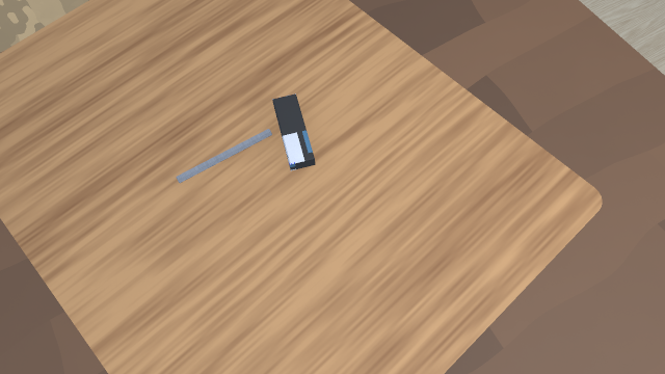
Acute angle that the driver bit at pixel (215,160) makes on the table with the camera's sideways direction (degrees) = 32
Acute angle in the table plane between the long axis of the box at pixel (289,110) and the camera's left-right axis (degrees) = 75
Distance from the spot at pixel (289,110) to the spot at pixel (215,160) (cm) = 6
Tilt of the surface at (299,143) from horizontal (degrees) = 0
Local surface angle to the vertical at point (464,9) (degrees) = 90
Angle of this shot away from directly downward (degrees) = 27
